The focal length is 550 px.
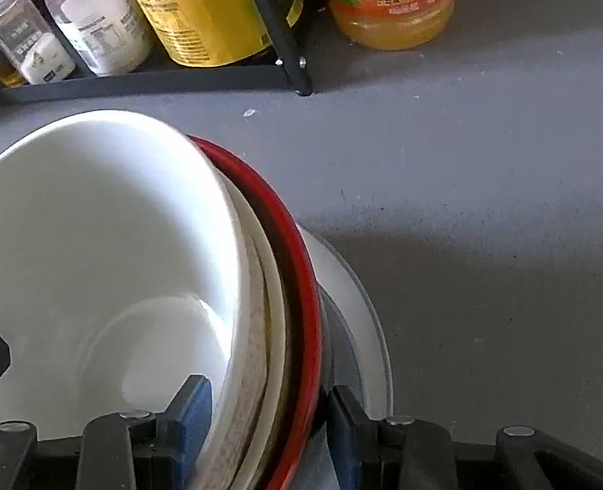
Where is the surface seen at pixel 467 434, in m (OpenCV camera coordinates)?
(0.074, 0.083, 0.225)

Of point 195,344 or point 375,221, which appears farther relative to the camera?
point 375,221

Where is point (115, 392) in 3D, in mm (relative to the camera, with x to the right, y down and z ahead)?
(-67, 53, 185)

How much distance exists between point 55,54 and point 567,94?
15.17 inches

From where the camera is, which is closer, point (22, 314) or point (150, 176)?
point (150, 176)

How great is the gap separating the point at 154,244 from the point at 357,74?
0.213 metres

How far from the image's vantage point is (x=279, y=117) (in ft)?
1.125

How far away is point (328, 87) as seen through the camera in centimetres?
34.5

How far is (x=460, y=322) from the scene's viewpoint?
0.823ft

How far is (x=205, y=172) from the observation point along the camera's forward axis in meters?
0.129

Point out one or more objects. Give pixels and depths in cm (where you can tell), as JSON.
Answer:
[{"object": "red-rimmed plate", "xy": [303, 282], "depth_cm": 13.0}, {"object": "grey plate", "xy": [365, 319]}]

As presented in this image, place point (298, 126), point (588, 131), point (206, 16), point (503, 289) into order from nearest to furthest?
point (503, 289) → point (588, 131) → point (206, 16) → point (298, 126)

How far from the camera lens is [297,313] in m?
0.128

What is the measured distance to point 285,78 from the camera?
340 mm

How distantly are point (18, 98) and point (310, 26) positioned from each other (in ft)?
0.867

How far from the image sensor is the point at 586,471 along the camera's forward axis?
0.072 meters

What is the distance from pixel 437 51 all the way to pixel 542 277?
0.551ft

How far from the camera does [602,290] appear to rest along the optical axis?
0.238 metres
